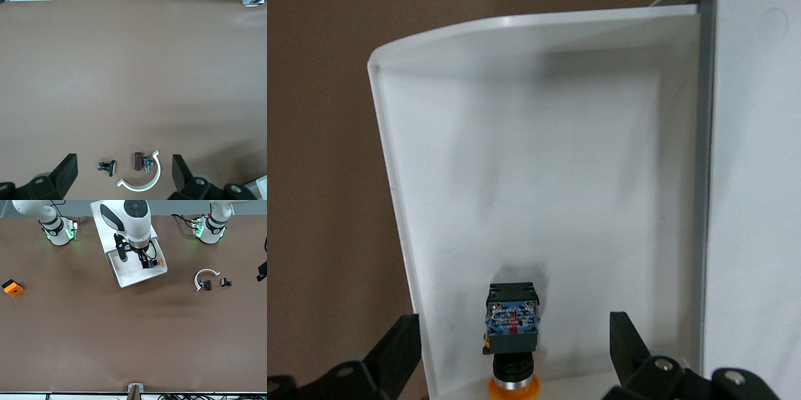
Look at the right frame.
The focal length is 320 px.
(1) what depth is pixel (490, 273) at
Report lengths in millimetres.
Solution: 246mm or so.
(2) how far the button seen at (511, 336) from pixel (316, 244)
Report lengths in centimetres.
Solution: Somewhere around 35.2cm.
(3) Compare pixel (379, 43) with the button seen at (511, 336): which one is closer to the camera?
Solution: The button seen at (511, 336) sits closer.
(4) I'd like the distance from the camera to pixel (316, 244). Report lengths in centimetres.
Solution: The camera is 42.9cm from pixel (316, 244).
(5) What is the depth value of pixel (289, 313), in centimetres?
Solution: 44.5cm, roughly.
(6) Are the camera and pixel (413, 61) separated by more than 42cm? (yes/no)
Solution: no
